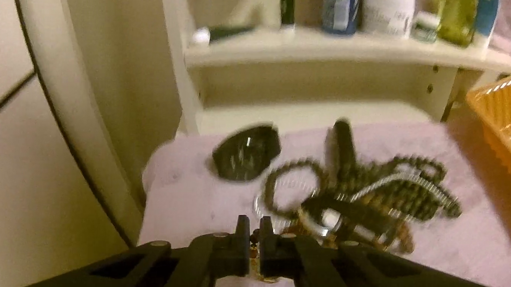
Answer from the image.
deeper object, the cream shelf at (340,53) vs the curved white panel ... The curved white panel
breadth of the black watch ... 4.8 cm
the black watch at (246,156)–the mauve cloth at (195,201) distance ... 6.0 cm
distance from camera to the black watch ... 25.0 cm
